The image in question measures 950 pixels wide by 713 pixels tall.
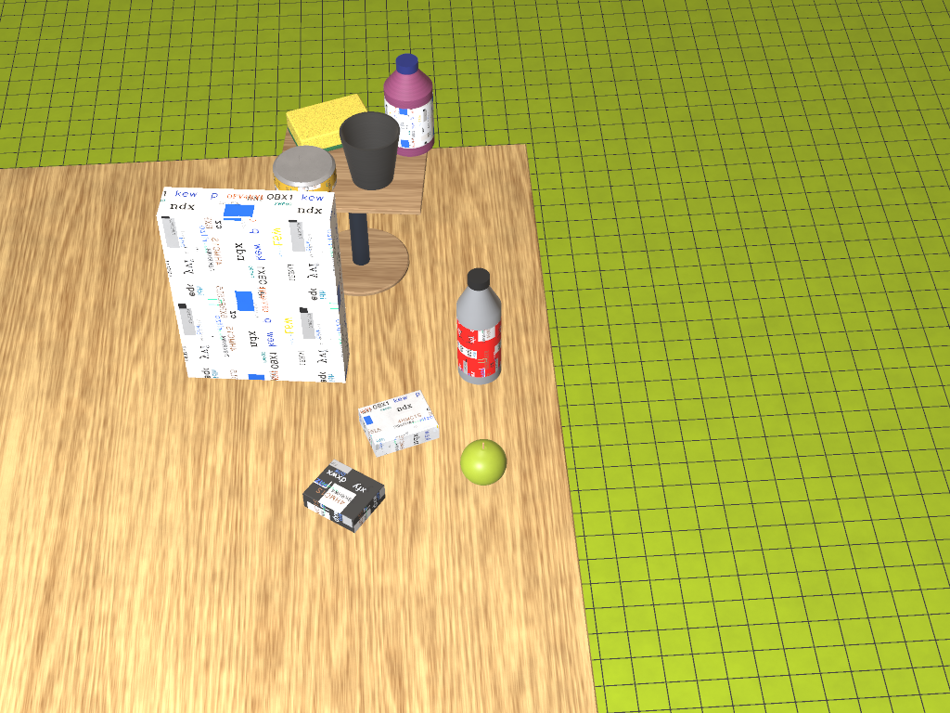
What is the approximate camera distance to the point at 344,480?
219.2 centimetres

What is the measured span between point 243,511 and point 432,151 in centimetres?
74.5

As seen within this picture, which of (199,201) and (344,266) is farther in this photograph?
(344,266)

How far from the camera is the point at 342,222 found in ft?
8.422

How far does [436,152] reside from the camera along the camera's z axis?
2675 millimetres

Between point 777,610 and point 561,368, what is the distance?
64.5cm

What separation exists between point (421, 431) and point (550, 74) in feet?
5.710

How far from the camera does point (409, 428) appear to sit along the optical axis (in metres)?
2.252

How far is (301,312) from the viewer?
7.371ft

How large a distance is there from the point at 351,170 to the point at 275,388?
316 mm

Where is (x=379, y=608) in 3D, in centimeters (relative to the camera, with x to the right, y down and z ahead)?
(-11.6, 30.9, 209.0)

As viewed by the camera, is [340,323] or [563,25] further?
[563,25]

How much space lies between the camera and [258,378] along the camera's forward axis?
2.347m

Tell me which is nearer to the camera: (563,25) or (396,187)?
(396,187)

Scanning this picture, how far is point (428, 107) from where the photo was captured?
2318mm

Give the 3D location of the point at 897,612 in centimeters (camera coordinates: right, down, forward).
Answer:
(69.9, 42.3, 282.4)

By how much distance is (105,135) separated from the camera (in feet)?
12.091

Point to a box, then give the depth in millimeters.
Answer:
(344,496), 2174 millimeters
